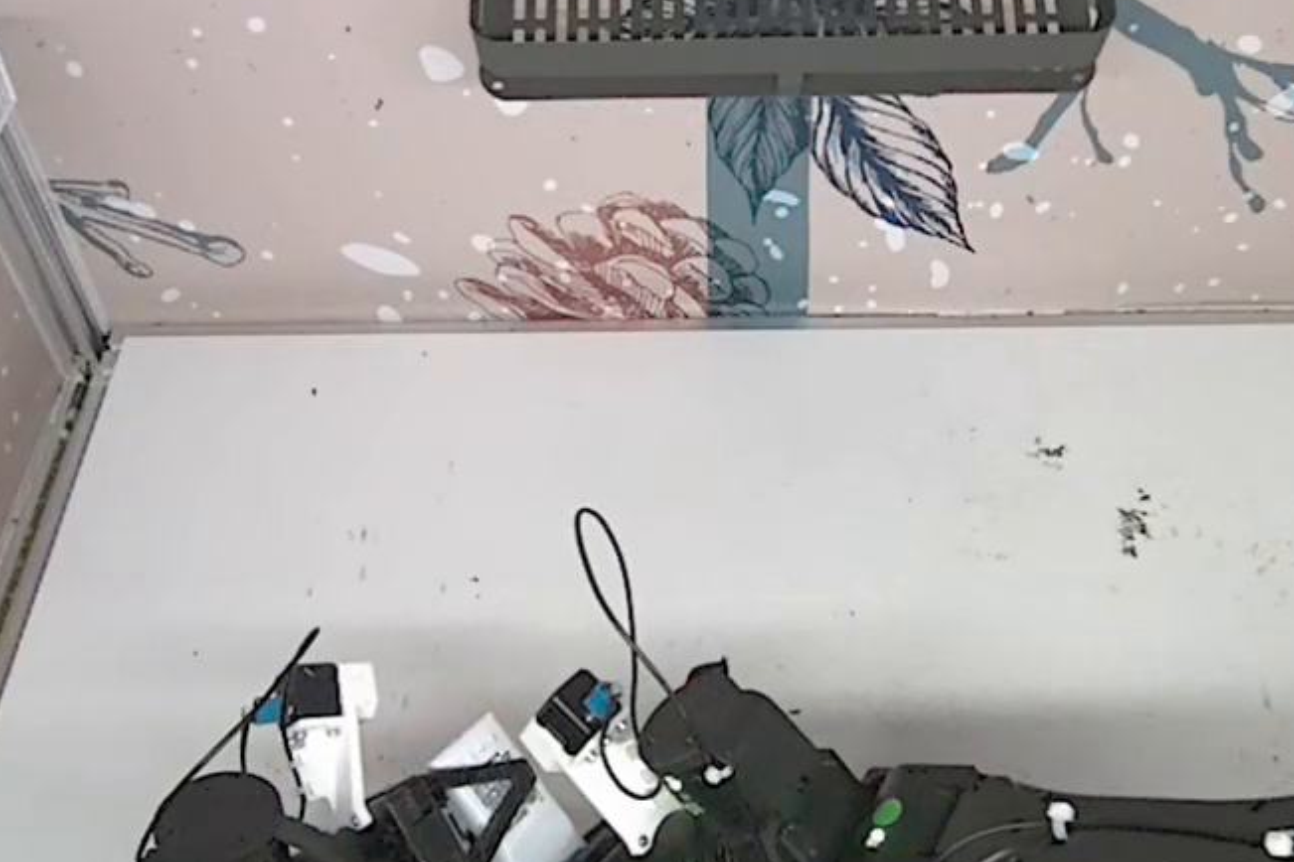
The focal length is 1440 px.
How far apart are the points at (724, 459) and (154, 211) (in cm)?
52.4
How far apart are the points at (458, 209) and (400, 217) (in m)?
0.049
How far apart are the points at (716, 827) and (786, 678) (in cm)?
34.7
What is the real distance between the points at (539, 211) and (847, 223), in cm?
26.0
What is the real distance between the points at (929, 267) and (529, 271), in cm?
34.8
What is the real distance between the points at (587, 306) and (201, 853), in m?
0.721
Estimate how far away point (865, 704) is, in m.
1.018
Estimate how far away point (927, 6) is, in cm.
109.5
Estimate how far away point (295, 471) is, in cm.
117.7
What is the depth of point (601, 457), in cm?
117.0
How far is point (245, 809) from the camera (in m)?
0.670
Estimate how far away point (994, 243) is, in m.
1.244
